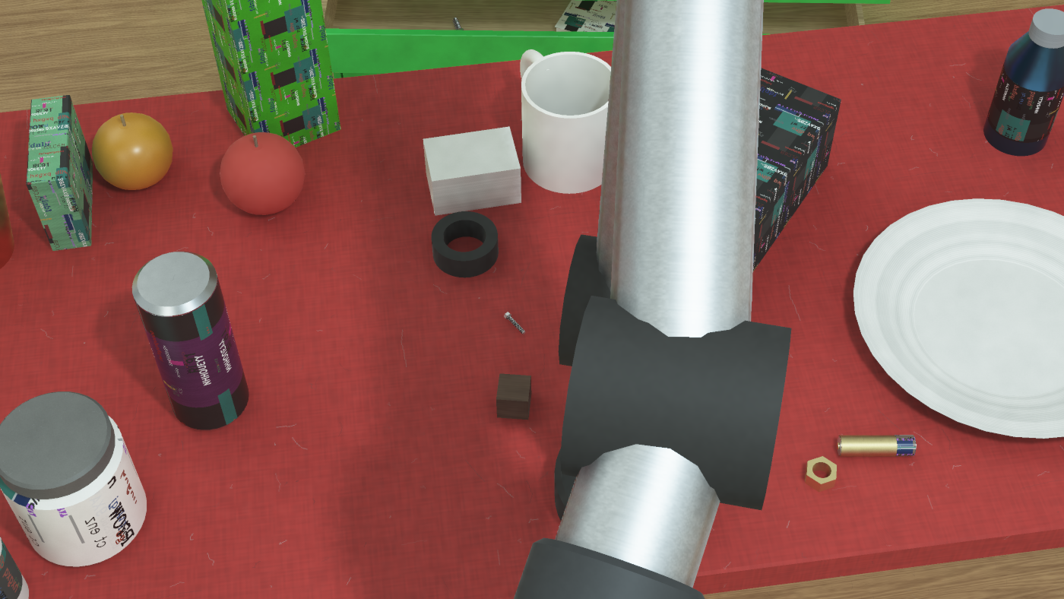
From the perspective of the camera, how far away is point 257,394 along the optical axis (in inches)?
40.39

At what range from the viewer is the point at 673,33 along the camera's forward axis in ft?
1.915

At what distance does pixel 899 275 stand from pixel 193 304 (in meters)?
0.508

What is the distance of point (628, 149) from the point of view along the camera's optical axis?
1.941 feet

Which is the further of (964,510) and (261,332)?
(261,332)

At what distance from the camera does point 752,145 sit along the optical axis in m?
0.591

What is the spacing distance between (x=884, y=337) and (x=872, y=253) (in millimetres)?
75

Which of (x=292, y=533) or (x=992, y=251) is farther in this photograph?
(x=992, y=251)

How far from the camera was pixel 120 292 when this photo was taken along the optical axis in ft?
3.563

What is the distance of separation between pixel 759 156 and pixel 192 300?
42.1cm

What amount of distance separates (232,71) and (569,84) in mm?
261

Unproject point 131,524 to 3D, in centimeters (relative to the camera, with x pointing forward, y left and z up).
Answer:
(93.8, 25.6, -14.4)

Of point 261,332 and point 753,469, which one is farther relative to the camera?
point 261,332

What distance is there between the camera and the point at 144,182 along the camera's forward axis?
1127 millimetres

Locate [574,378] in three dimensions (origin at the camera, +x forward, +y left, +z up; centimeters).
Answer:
(56.3, -1.7, -3.0)

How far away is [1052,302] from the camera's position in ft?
3.495

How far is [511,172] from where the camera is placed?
43.72 inches
